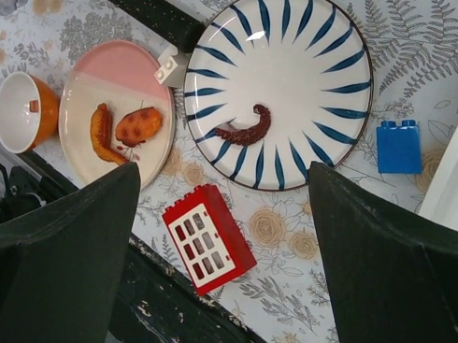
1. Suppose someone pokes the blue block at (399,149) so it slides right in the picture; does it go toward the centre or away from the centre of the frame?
away from the centre
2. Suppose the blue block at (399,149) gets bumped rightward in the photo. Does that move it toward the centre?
no
